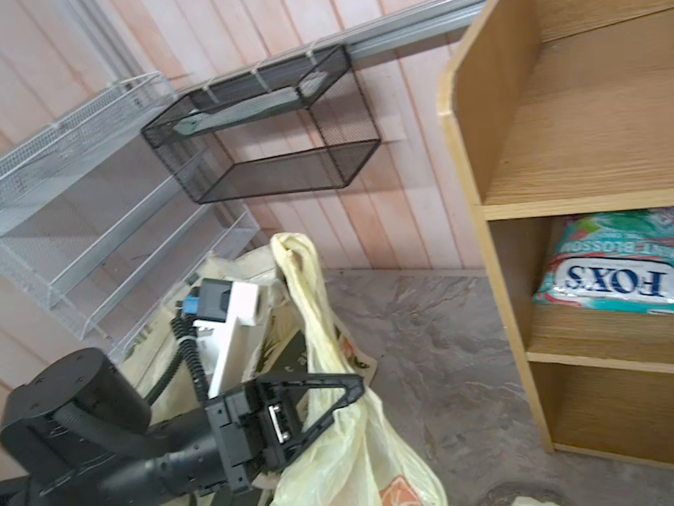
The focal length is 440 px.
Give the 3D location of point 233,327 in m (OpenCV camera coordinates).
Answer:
(-0.076, 0.054, 0.351)

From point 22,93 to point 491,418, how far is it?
0.81 m

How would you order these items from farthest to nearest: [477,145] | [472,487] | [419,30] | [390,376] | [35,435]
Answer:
[390,376] > [419,30] > [472,487] > [35,435] > [477,145]

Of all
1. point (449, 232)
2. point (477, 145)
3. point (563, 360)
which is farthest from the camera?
point (449, 232)

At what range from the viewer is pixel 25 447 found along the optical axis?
1.005 feet

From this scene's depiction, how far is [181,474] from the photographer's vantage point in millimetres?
334

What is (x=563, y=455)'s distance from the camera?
441mm

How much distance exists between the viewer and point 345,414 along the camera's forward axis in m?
0.34

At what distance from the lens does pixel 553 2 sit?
1.327ft

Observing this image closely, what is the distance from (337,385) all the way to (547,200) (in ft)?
0.66

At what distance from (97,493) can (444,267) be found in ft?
1.99

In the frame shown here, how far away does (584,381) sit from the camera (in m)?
0.47

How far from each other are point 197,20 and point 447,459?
69.6 cm

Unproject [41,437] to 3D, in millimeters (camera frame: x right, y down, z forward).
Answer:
(-185, 111, 308)

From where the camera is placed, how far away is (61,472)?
12.56 inches

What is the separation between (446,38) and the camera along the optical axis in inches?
21.91

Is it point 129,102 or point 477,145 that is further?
point 129,102

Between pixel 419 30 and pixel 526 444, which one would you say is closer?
pixel 526 444

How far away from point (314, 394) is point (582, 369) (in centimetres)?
33.2

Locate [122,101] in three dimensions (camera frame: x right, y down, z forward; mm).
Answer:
(-313, -210, 739)

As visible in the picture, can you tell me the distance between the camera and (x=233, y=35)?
2.366ft

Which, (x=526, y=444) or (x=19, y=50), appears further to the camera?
(x=19, y=50)

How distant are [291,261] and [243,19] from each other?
0.46 meters
